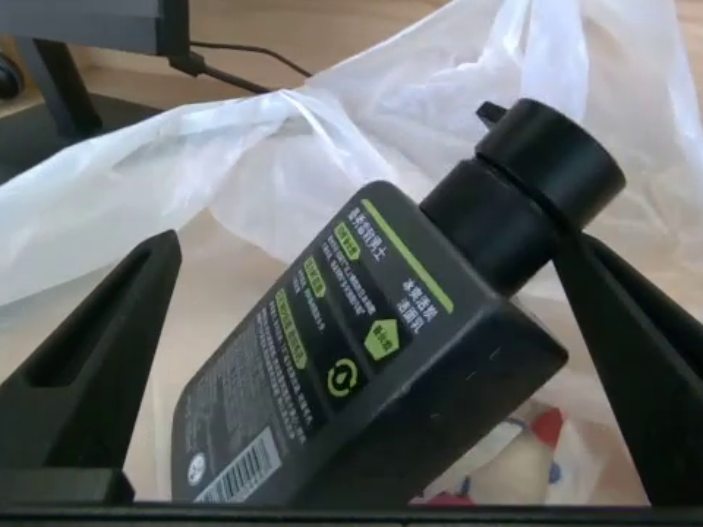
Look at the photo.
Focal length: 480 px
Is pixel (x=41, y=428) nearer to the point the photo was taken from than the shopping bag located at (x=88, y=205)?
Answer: Yes.
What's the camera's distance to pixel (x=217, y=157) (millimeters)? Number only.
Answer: 179
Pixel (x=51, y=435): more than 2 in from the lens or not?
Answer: Yes.
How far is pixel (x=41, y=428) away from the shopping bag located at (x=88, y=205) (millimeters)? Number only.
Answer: 111
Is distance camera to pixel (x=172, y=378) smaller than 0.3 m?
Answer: Yes.
